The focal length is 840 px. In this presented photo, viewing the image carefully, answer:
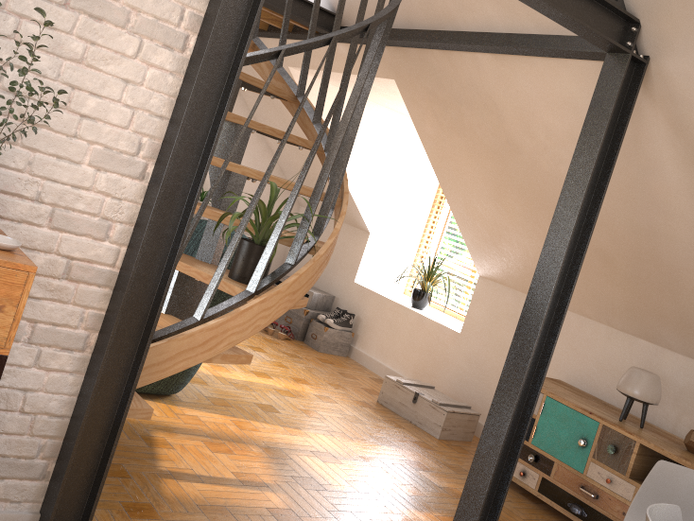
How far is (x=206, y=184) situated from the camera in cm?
796

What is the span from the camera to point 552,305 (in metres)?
3.84

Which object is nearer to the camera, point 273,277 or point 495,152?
point 273,277

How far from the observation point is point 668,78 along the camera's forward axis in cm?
371

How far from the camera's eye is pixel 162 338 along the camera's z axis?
9.93 ft

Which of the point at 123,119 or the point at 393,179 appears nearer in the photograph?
the point at 123,119

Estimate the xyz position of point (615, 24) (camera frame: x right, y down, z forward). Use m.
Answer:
(1.19, -1.04, 3.62)

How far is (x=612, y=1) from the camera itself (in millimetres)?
3576

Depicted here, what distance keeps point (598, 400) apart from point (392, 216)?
2.95 metres

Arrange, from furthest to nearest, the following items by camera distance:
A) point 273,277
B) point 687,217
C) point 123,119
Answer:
point 687,217
point 273,277
point 123,119

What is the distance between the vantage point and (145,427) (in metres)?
4.10

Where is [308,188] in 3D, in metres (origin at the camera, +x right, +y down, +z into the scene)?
(-0.18, -0.34, 3.97)

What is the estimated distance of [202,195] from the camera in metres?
7.67

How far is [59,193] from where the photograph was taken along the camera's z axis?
252 cm

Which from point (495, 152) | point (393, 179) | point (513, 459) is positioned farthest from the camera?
point (393, 179)

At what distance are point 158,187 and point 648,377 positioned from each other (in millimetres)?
3221

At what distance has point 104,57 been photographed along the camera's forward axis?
2481mm

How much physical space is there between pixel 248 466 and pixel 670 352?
2.66m

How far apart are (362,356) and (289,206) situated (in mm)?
4172

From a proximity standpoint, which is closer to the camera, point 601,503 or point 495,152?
point 601,503

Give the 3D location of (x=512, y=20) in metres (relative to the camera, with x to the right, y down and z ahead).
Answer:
(0.86, -1.24, 4.26)

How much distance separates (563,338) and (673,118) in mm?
2224

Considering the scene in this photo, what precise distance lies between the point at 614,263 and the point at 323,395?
2140 mm
